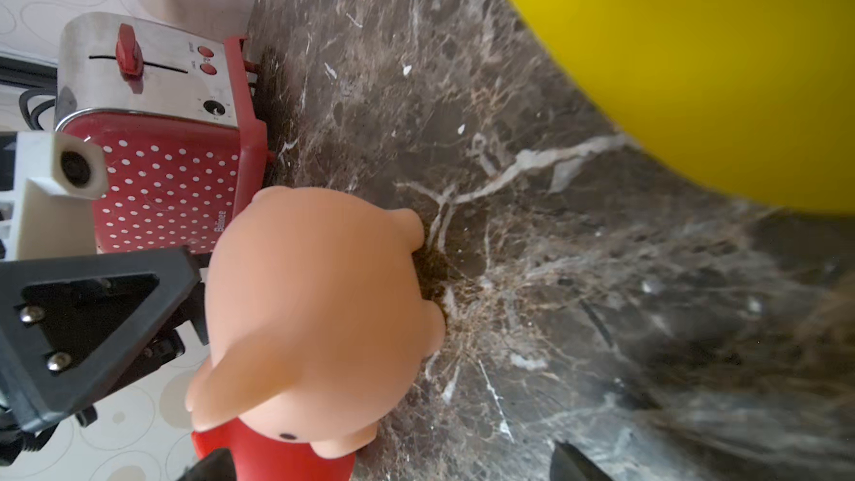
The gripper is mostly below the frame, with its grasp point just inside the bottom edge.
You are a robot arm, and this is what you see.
Prompt: How far left or right should I steer the arm to line up with the red polka-dot toaster?
Response: left by 24.1 centimetres

Prompt: Must the jaws be moved left so they line up with the pink pig?
Response: yes

Prompt: What's the range from the camera to the pink pig?
Response: 11.7 centimetres

Prompt: Looking through the gripper camera, what's the vertical distance between the gripper's aim line and the red polka-dot toaster?
Response: up by 10.6 centimetres

Prompt: The red polka-dot toaster: how far in front of the fingers, along the direction the hand points?
Response: 30.0 centimetres

